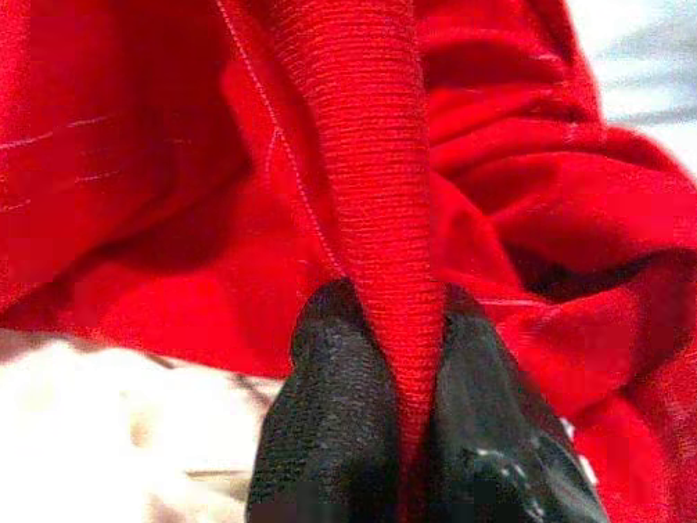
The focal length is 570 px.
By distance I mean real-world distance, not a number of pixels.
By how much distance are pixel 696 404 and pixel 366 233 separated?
89 millimetres

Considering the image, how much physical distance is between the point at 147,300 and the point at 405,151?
8.8 centimetres

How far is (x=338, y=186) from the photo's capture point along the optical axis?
6.9 centimetres

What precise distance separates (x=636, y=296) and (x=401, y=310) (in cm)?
6.7

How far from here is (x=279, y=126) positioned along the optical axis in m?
0.08

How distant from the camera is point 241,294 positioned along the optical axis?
0.13m

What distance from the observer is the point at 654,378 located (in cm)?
11.3

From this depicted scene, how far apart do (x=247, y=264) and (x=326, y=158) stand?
6.7cm

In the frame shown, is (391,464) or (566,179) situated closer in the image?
(391,464)

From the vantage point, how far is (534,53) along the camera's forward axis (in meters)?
0.15

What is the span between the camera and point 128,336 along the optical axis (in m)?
0.13

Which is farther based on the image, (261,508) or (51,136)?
(51,136)

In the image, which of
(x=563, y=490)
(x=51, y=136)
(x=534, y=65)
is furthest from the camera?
(x=534, y=65)

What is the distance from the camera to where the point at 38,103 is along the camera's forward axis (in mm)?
96

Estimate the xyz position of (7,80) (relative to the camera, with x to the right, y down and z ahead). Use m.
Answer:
(-0.057, -0.030, 0.092)

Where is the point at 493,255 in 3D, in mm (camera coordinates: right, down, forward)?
(31, -1, 121)

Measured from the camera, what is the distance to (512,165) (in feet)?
0.42

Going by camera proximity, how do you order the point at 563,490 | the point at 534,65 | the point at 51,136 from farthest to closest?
the point at 534,65 → the point at 51,136 → the point at 563,490

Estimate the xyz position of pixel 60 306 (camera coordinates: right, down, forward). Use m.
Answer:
(-0.070, 0.011, 0.136)

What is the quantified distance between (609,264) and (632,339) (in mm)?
16

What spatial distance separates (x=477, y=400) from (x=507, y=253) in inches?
2.80

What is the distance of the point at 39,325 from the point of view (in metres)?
0.14

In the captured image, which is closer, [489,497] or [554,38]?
[489,497]
